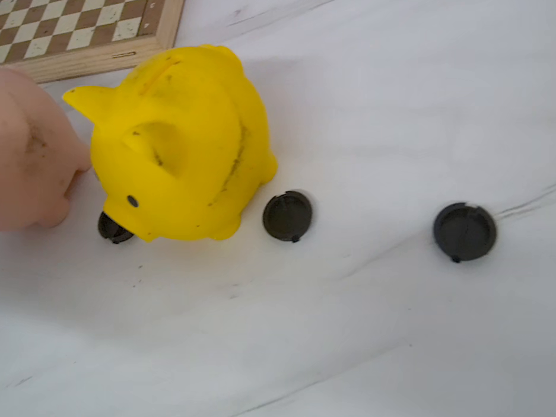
Of the two, the brown-and-cream chessboard at pixel (84, 22) and the yellow piggy bank at pixel (183, 160), which one is farther back?
brown-and-cream chessboard
open gripper how much for the yellow piggy bank at pixel (183, 160) in cm? Roughly is fine.
10
Distance, the brown-and-cream chessboard at pixel (84, 22) to the yellow piggy bank at pixel (183, 160) in cm? Roughly is fine.
29
